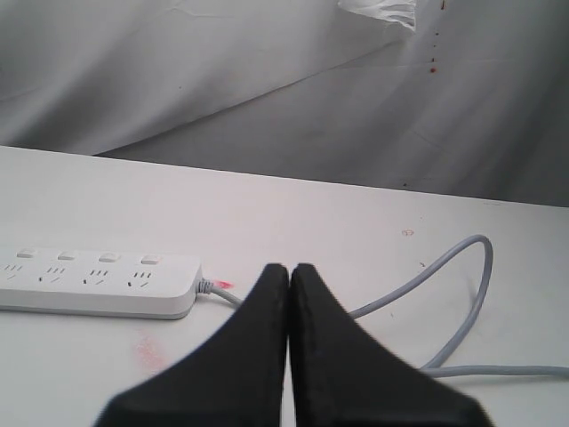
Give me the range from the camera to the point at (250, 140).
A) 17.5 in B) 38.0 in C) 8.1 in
B
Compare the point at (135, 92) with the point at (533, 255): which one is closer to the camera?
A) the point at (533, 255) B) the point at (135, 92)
A
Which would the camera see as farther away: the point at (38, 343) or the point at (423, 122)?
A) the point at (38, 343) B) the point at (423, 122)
B
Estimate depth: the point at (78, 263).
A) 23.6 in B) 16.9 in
B
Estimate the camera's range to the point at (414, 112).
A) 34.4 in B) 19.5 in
A
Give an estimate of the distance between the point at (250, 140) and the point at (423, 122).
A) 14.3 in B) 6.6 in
A
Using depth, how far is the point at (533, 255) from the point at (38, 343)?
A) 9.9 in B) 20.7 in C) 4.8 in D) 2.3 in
B
